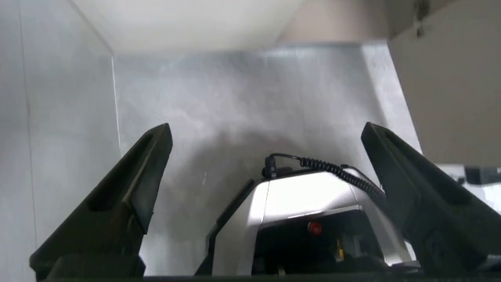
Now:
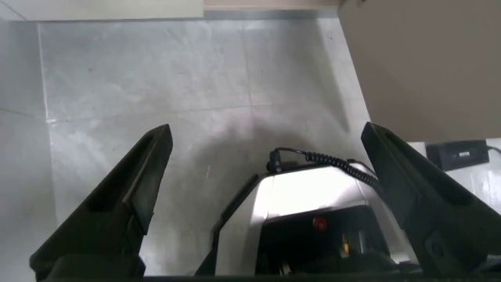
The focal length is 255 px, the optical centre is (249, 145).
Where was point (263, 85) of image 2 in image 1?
[314, 108]
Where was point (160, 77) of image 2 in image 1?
[221, 102]
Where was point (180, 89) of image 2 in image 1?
[239, 113]
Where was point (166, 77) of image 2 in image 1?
[227, 103]
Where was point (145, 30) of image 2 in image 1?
[208, 58]
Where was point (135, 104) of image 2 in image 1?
[199, 128]
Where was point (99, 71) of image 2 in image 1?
[165, 98]
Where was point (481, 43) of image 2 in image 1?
out of view
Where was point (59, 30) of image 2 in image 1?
[130, 60]
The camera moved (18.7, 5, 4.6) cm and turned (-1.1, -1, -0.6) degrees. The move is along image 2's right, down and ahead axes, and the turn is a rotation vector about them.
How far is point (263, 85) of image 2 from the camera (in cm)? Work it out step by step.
Same point in image 1: (314, 108)
Lens distortion: small
With the camera's turn undone = (314, 108) rotated by (1.1, 1, 0.6) degrees = (319, 104)
Shift in x = 319 − 263 = 56 px
Pixels from centre = 319 − 249 = 70 px
Depth = (focal length × move right − pixels from centre × move ahead) / shift = (255 × 18.7 − 70 × 4.6) / 56 = (4768.5 − 322) / 56 = 4446.5 / 56 = 79.4 cm
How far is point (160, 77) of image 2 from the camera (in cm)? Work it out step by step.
Same point in image 1: (221, 102)
Lens distortion: small
With the camera's turn undone = (221, 102) rotated by (1.1, 1, 0.6) degrees = (226, 97)
Shift in x = 226 − 160 = 66 px
Pixels from centre = 226 − 249 = -23 px
Depth = (focal length × move right − pixels from centre × move ahead) / shift = (255 × 18.7 − (-23) × 4.6) / 66 = (4768.5 − (-105.8)) / 66 = 4874.3 / 66 = 73.9 cm
